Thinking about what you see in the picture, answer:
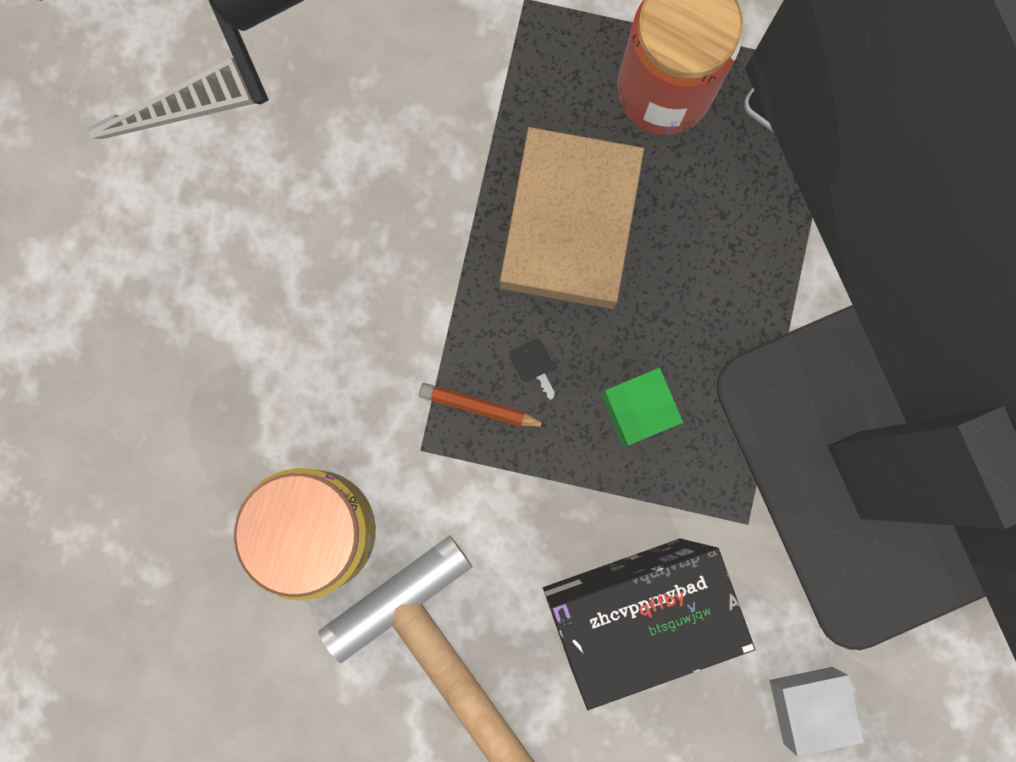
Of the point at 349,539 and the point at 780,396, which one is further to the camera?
the point at 780,396

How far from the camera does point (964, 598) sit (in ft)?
3.05

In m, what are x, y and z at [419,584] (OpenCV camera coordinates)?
(-0.060, 0.137, 0.914)

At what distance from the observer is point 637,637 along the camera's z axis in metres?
0.77

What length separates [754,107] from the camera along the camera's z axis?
96.1 centimetres

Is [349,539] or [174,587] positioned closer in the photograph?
[349,539]

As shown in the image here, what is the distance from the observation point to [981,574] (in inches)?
32.23

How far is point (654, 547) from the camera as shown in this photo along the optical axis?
0.94 m

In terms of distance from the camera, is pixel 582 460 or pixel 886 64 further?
pixel 582 460

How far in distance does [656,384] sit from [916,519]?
0.639ft

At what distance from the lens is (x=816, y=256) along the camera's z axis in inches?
37.81

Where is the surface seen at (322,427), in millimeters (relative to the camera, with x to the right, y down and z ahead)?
(-130, 33, 949)

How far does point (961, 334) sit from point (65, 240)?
610 millimetres

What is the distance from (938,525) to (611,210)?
312mm

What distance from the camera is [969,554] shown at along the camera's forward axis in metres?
0.83

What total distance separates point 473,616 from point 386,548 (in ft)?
0.25

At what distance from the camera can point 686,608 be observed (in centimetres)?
77.1
